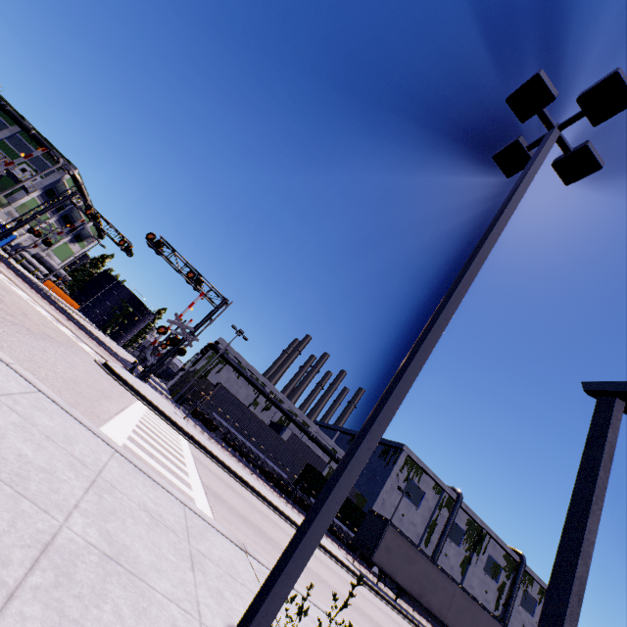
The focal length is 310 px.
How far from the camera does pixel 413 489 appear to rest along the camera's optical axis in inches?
1850

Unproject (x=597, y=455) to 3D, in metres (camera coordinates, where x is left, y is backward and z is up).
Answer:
(-4.26, -4.71, -2.13)

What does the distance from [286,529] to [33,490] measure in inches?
557

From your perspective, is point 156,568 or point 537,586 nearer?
point 156,568

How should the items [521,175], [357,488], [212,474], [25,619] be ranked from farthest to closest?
[357,488] > [212,474] > [521,175] > [25,619]

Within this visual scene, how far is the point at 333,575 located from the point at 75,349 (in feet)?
45.7

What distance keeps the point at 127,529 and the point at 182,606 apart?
2.66 feet

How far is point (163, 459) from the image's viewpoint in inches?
297

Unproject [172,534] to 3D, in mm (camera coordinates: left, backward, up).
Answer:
(1512, -3371, -2376)

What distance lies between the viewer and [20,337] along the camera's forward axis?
7434 mm

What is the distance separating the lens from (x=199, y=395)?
4619 cm

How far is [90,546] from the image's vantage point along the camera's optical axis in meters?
2.16

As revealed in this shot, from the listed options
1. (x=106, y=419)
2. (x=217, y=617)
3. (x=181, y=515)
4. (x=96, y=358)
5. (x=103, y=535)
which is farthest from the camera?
(x=96, y=358)

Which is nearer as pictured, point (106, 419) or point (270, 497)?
point (106, 419)

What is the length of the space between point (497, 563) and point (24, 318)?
69371 mm

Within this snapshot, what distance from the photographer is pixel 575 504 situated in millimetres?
4457

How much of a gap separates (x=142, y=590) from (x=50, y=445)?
1.73 meters

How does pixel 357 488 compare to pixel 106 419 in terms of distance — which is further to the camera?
pixel 357 488

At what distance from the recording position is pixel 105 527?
2500mm

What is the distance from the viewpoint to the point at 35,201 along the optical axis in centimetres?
4600

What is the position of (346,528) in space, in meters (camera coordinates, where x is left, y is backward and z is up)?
(-3.47, -33.16, -22.74)

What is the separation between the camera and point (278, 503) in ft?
64.3

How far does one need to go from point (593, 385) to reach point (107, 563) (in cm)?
700
